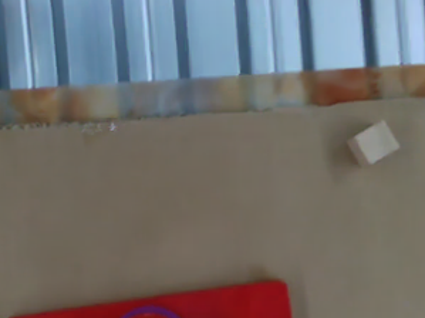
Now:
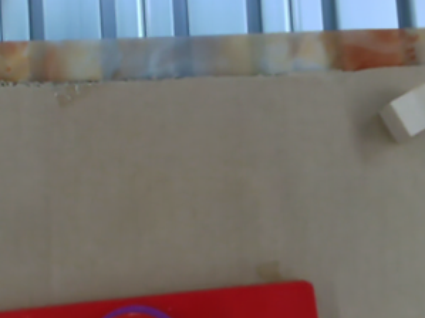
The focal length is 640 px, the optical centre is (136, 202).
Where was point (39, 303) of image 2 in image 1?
[76, 303]
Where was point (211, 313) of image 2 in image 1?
[214, 308]
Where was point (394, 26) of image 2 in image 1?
[361, 64]
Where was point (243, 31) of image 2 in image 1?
[236, 72]
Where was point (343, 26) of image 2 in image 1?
[318, 65]
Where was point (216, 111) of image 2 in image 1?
[214, 142]
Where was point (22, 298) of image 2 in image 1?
[62, 300]
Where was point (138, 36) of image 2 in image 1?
[148, 79]
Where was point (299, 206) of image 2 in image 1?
[283, 219]
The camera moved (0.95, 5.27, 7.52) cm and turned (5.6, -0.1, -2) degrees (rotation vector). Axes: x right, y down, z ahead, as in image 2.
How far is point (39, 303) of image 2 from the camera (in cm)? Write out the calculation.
Match in image 1: (76, 303)
Lens distortion: small
Without the rotation = (76, 303) rotated by (-5.6, 0.1, 2) degrees = (71, 366)
Disparity in y = 366 - 303 = 63 px
Pixels from centre = 366 - 202 = 164 px
Depth = (focal length * move down - pixels from centre * move ahead) / disparity = (640 * 5.27 - 164 * 7.52) / 63 = (3372.8 - 1233.28) / 63 = 2139.52 / 63 = 34.0 cm
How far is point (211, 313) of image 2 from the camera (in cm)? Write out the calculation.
Match in image 1: (214, 308)
Lens distortion: small
Without the rotation = (214, 308) rotated by (-5.6, 0.1, 2) degrees = (212, 376)
Disparity in y = 376 - 313 = 63 px
Pixels from centre = 376 - 202 = 174 px
Depth = (focal length * move down - pixels from centre * move ahead) / disparity = (640 * 5.27 - 174 * 7.52) / 63 = (3372.8 - 1308.48) / 63 = 2064.32 / 63 = 32.8 cm
